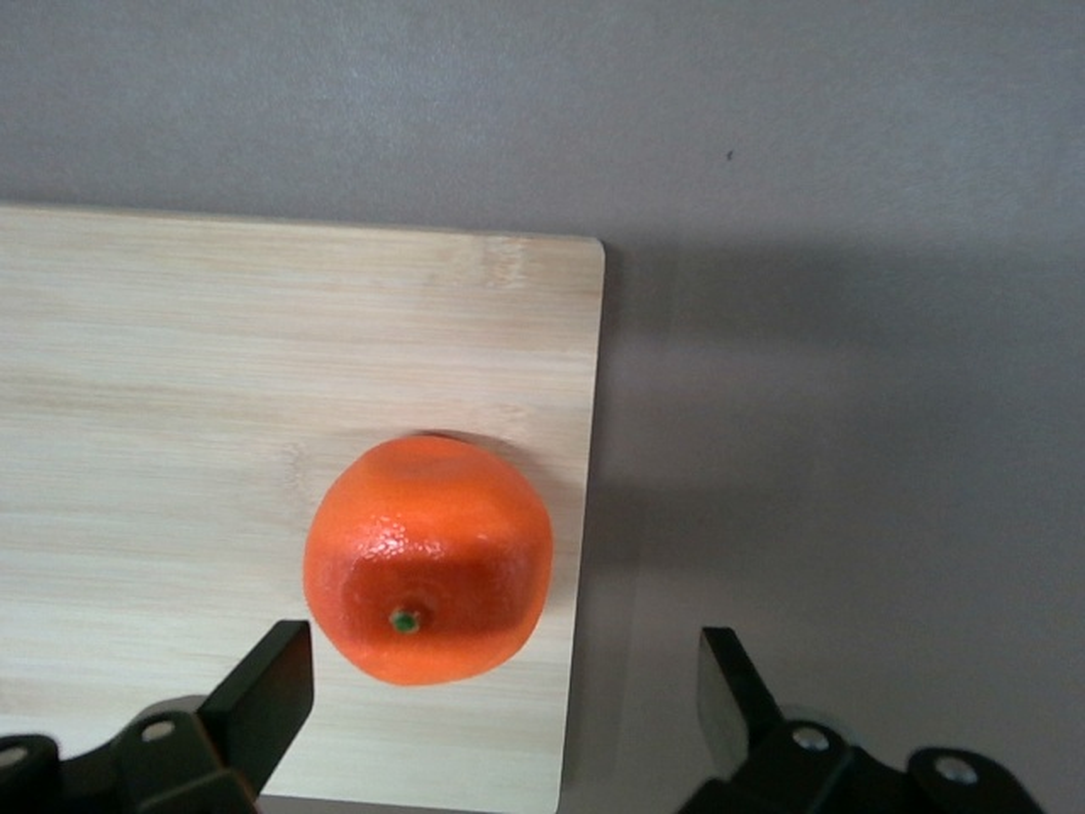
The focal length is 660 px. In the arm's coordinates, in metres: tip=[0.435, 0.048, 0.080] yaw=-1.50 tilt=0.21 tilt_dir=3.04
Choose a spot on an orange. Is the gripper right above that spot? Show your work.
Orange: at (428, 555)
Going straight down, the gripper lands at: (515, 603)
Error right in the picture ≈ -0.023 m
Error up in the picture ≈ 0.018 m
Picture right, in the arm's axes = (cos(yaw), sin(yaw)) = (cos(-1.50), sin(-1.50)) = (0.071, -0.997)
Picture up, in the arm's axes = (-sin(yaw), cos(yaw)) = (0.997, 0.071)
Move = error right × picture right + error up × picture up = -0.023 × (0.071, -0.997) + 0.018 × (0.997, 0.071) = (0.016, 0.024) m
Goal = tip + move = (0.435, 0.048) + (0.016, 0.024) = (0.451, 0.072) m
Length of the move = √(0.016² + 0.024²) = 0.029 m
Lined up (within 0.02 m)? 0.029 ≥ 0.02, so no
